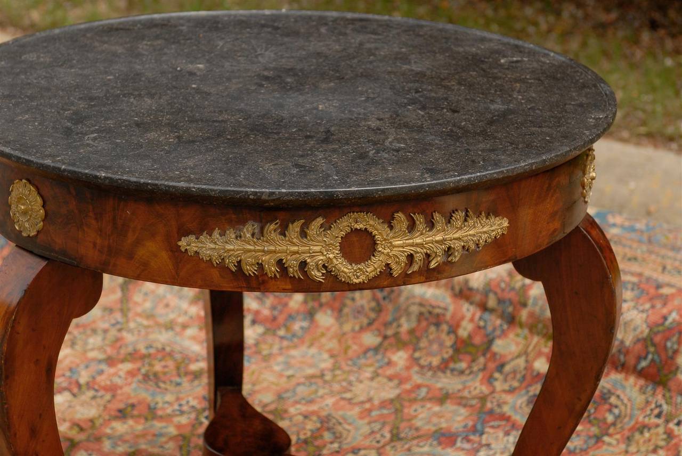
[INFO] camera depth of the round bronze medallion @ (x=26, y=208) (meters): 1.44
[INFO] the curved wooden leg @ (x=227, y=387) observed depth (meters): 2.13
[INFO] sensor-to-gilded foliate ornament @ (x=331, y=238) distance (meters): 1.38
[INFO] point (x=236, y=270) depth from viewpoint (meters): 1.40
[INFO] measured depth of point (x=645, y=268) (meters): 2.30
